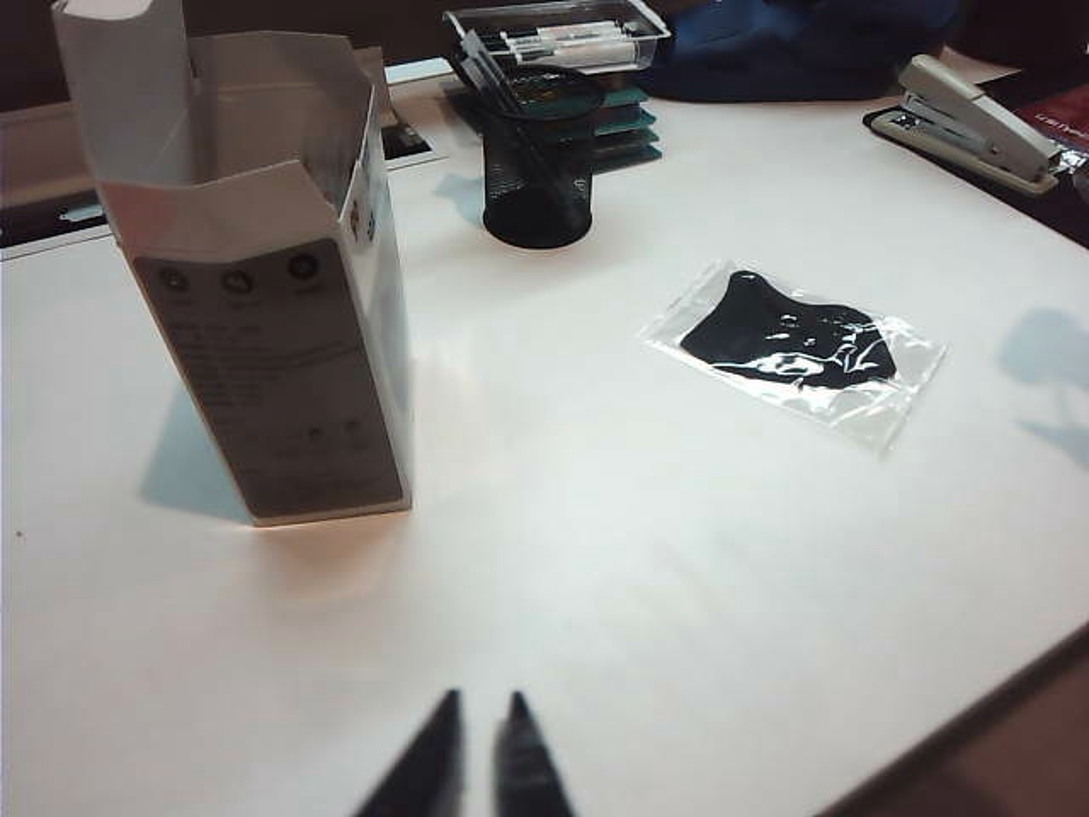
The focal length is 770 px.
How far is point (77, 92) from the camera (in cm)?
23.5
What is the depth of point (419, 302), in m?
0.521
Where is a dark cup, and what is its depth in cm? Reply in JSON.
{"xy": [538, 148], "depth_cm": 52.9}
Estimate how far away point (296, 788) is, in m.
0.302
